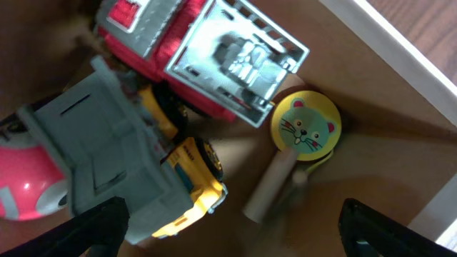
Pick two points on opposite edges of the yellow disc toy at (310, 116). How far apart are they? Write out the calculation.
Actual size ≈ 4.4 cm
Endpoints: (293, 148), (323, 95)
Size in pixels = √((323 − 293)² + (148 − 95)²) = 61 px
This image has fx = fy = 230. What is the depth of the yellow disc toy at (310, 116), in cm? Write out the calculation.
Distance from the camera = focal length × actual size / size in pixels = 230 × 4.4 / 61 = 16.6 cm
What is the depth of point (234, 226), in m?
0.181
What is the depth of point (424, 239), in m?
0.061
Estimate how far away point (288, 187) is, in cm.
17.9
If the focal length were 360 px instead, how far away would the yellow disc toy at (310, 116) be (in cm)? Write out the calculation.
Distance from the camera = focal length × actual size / size in pixels = 360 × 4.4 / 61 = 26.0 cm
